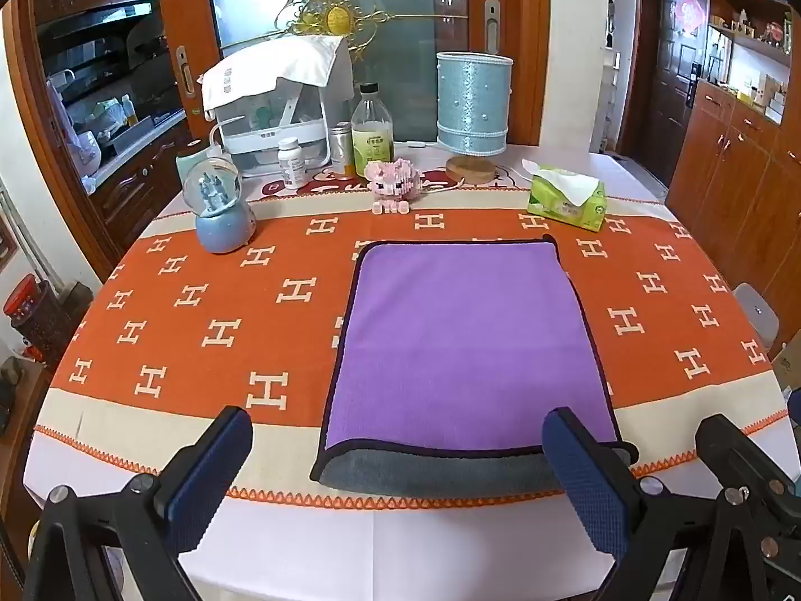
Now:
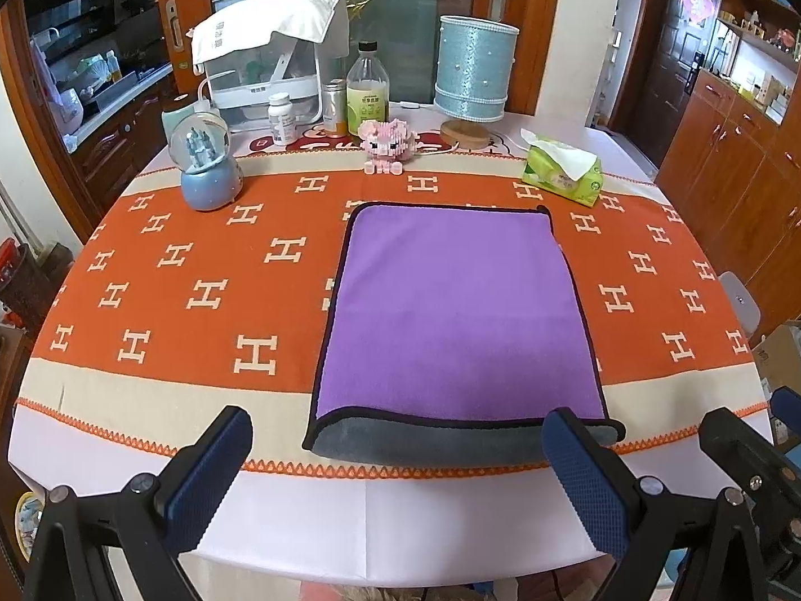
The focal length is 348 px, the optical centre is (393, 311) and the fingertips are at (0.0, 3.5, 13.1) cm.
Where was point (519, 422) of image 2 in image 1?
[529, 449]
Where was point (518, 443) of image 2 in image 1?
[531, 471]
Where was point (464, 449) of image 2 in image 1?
[475, 478]
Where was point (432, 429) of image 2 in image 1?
[441, 460]
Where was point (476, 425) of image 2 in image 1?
[486, 455]
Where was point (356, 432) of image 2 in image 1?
[364, 464]
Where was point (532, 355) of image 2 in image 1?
[543, 383]
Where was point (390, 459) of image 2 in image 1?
[397, 490]
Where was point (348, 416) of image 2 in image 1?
[355, 448]
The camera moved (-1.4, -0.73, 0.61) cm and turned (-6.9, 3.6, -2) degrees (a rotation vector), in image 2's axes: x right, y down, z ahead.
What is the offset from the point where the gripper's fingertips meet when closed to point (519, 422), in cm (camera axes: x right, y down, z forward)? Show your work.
In image 1: (529, 449)
Lens distortion: too large to triangulate
Depth by eye ≈ 28.4 cm
Right of the camera ≈ 11.2 cm
Down from the camera ≈ 9.9 cm
Offset = (right, down, depth) - fingertips = (11.2, 9.9, 28.4) - (0.0, 3.5, 13.1) = (11.2, 6.4, 15.3) cm
Is that point where the fingertips would close? no
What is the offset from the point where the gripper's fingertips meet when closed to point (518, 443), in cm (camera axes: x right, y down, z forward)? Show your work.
In image 1: (531, 471)
Lens distortion: too large to triangulate
Depth by eye ≈ 27.1 cm
Right of the camera ≈ 10.8 cm
Down from the camera ≈ 11.4 cm
Offset = (right, down, depth) - fingertips = (10.8, 11.4, 27.1) - (0.0, 3.5, 13.1) = (10.8, 7.9, 14.0) cm
Is that point where the fingertips would close? no
